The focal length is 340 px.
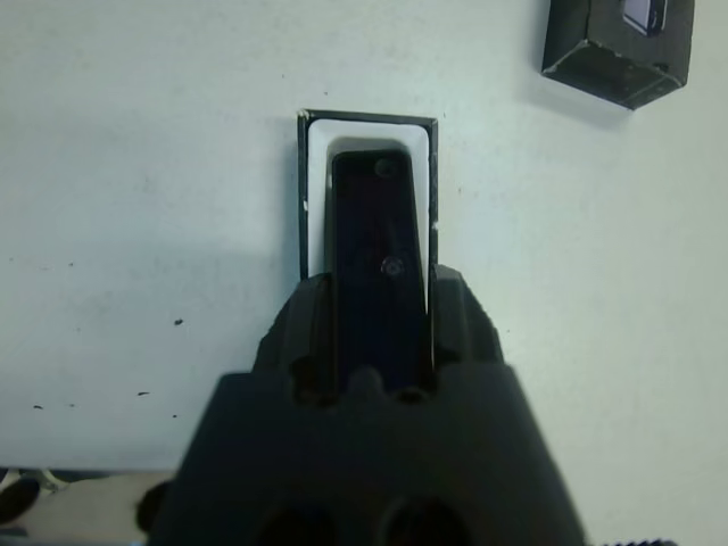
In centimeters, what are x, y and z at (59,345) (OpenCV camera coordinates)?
(-11.5, 1.9, 12.1)

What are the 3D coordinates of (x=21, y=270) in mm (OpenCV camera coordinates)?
(-126, -8, 116)

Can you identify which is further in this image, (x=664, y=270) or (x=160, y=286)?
(x=664, y=270)

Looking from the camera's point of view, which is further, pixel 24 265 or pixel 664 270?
pixel 664 270

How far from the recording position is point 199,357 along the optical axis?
130 mm

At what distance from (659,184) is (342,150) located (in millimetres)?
164

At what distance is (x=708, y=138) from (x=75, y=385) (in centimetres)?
31.5

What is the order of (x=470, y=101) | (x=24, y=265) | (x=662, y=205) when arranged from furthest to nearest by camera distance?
(x=662, y=205), (x=470, y=101), (x=24, y=265)

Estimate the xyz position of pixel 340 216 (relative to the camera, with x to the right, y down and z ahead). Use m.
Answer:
(-0.011, -0.025, 0.109)

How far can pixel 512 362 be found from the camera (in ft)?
0.520

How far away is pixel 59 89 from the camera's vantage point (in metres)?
0.115

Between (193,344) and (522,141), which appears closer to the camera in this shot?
(193,344)

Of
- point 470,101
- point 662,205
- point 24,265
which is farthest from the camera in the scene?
point 662,205

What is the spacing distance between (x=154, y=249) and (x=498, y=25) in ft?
0.559

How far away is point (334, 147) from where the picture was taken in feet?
0.373

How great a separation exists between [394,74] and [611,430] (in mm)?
200

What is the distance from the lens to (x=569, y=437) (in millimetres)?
168

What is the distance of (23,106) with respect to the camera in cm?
11.3

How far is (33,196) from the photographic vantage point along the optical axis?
116 mm

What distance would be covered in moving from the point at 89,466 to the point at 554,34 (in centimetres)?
25.9

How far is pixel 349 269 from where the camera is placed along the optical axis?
0.349 ft

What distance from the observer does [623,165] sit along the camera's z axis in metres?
0.164

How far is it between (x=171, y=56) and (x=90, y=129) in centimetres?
3.9
